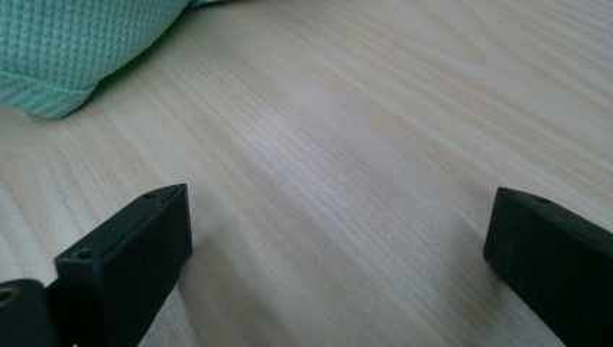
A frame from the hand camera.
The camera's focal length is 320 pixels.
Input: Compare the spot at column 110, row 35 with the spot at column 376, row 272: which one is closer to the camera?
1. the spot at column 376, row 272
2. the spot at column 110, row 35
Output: 1. the spot at column 376, row 272
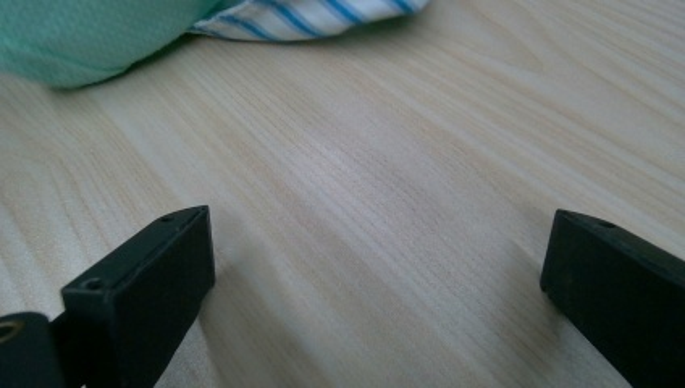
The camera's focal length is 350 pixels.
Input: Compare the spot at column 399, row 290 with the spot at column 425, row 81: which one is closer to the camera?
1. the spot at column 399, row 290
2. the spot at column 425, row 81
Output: 1. the spot at column 399, row 290
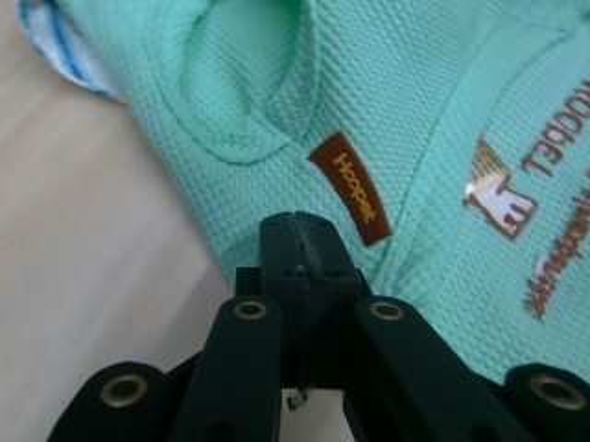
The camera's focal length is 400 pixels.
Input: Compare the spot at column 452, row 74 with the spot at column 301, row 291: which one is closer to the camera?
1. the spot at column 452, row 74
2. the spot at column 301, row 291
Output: 2. the spot at column 301, row 291
